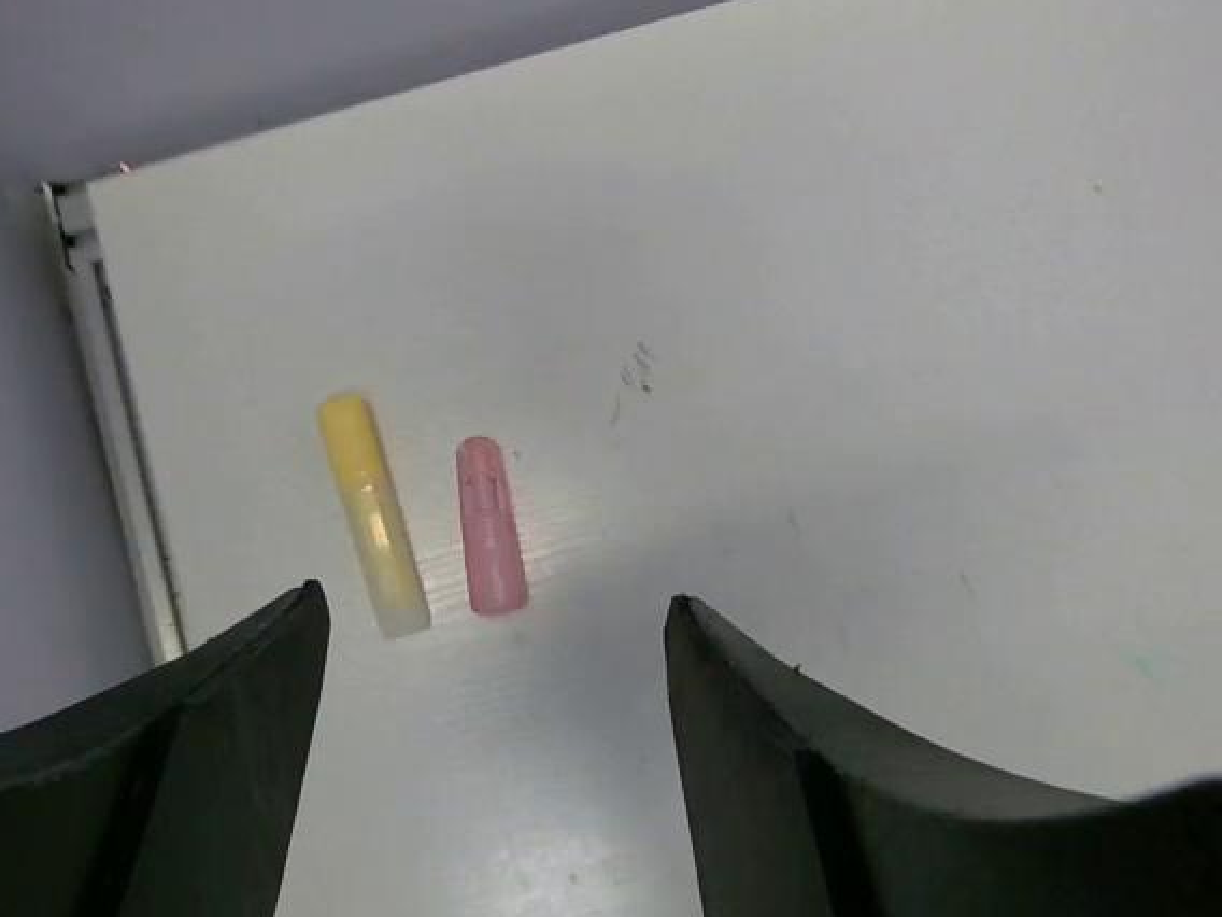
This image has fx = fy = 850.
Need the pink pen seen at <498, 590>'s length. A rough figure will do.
8 cm

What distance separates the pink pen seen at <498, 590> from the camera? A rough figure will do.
40 cm

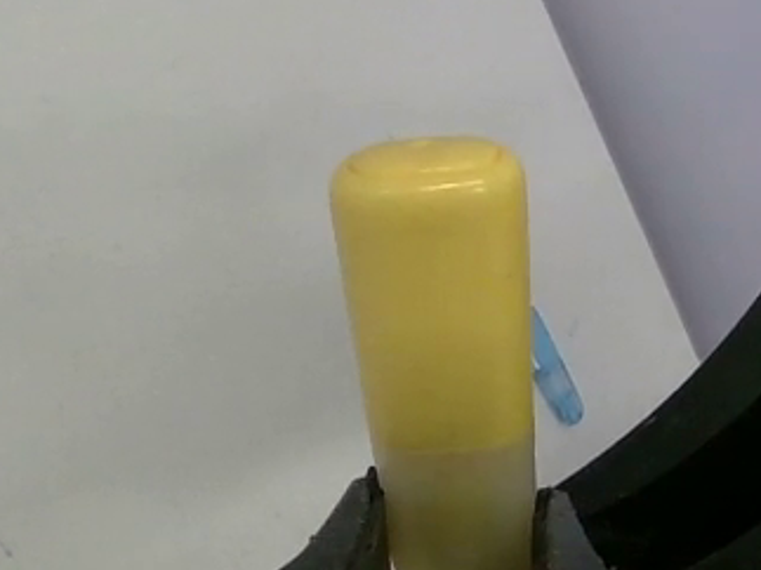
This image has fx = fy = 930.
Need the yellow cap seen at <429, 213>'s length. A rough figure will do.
4 cm

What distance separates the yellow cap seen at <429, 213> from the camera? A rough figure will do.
12 cm

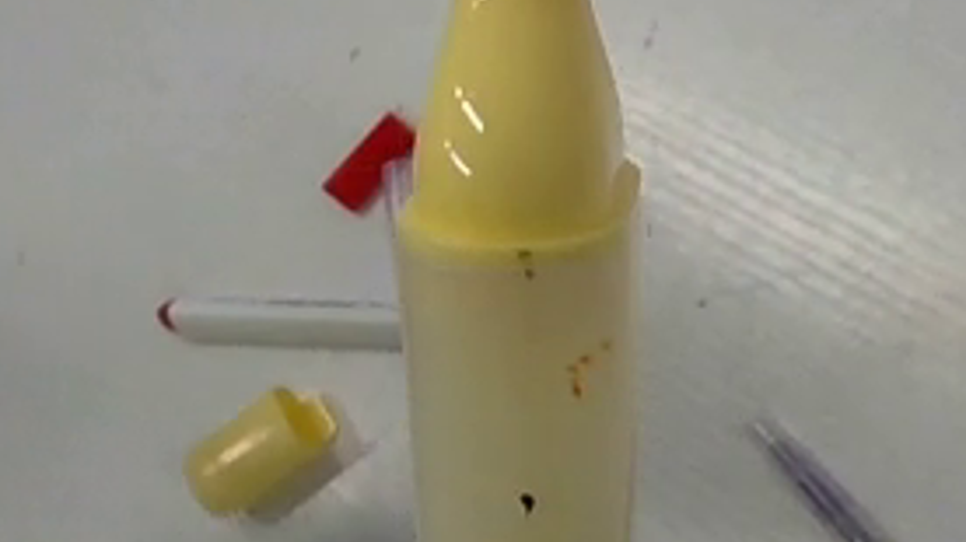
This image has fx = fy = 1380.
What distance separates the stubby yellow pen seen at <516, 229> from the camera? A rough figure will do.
8 cm

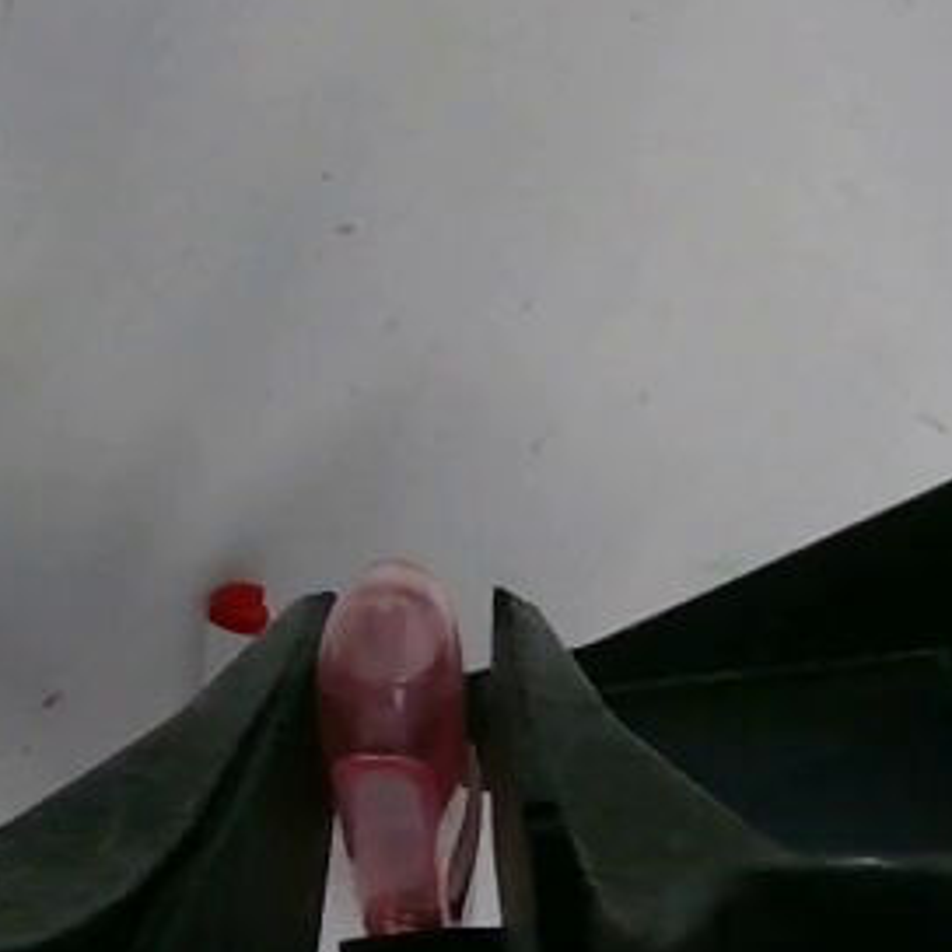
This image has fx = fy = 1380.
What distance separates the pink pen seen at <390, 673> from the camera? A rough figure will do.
12 cm

